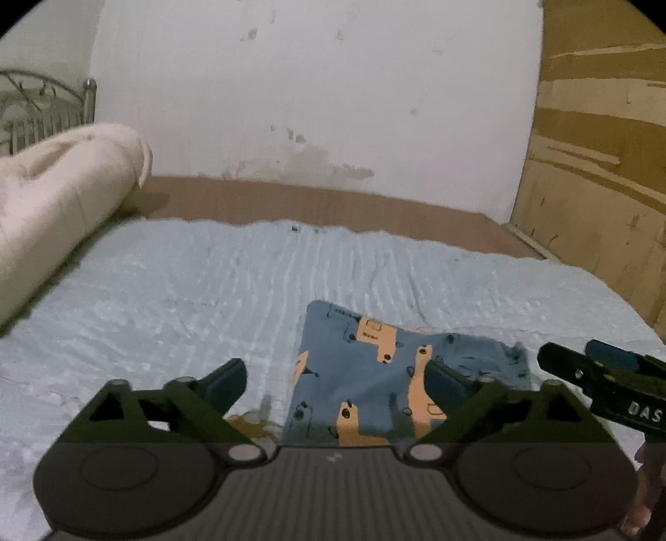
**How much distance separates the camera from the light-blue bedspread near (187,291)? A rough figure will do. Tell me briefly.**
About 38 centimeters from the camera.

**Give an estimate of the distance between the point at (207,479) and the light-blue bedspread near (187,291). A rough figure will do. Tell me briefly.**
Somewhere around 38 centimeters.

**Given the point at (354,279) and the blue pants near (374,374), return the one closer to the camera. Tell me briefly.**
That's the blue pants near (374,374).

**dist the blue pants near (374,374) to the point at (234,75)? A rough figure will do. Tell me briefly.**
It's about 143 centimeters.

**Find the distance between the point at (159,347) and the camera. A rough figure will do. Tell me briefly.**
Maybe 28 centimeters.

